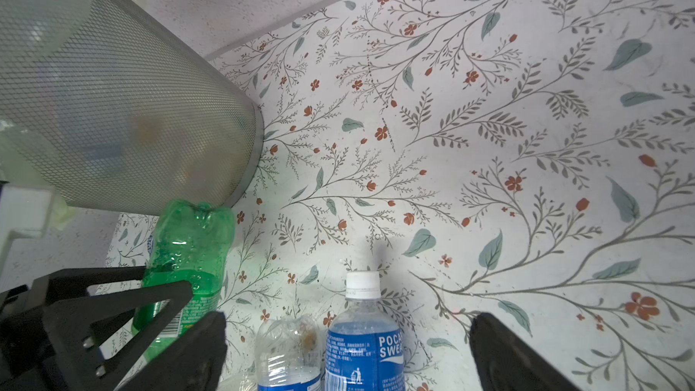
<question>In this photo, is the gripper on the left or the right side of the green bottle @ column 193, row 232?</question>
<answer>Right</answer>
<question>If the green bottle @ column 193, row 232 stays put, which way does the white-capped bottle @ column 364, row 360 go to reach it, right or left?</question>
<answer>Left</answer>
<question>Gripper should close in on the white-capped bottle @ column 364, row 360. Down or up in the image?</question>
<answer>Down</answer>
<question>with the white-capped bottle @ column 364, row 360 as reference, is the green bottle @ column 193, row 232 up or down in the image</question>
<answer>Up</answer>
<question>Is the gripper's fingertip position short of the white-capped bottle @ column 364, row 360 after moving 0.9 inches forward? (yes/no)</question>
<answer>Yes</answer>
